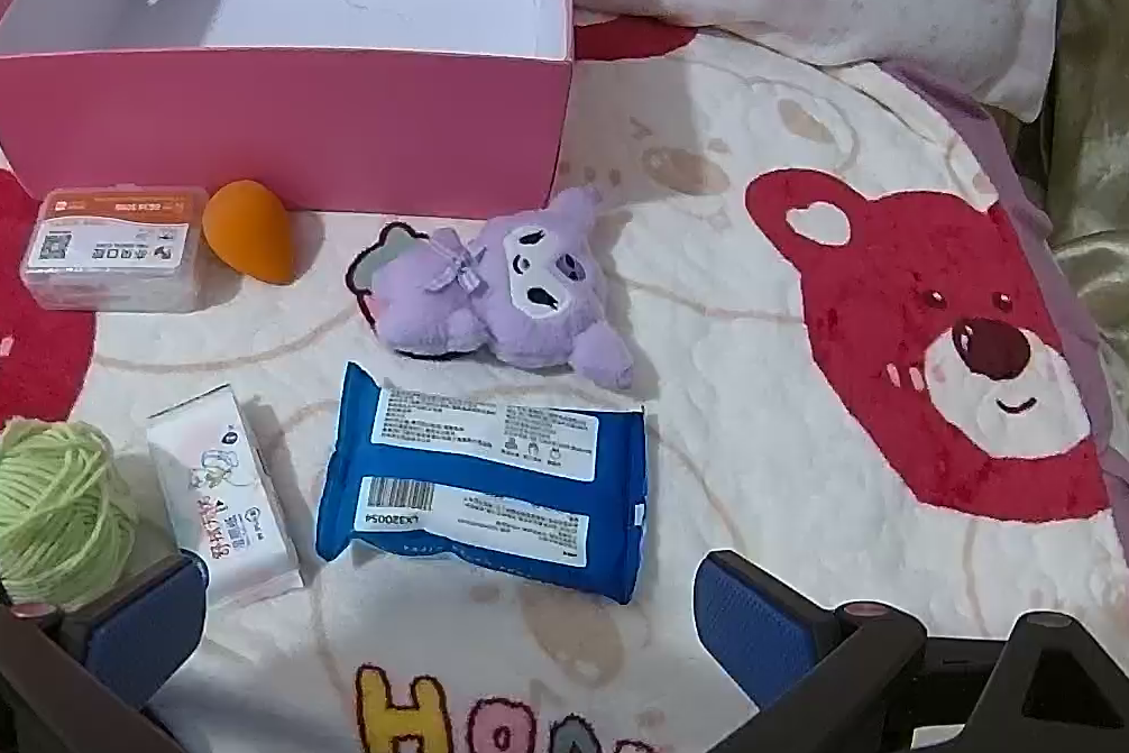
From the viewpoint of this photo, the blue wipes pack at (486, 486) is 315 mm away.
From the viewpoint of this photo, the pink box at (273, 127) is 360 mm away.
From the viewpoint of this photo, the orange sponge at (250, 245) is 380 mm away.
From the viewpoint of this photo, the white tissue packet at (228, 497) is 317 mm away.
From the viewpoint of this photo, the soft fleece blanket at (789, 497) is 335 mm away.
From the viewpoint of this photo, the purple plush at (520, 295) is 350 mm away.
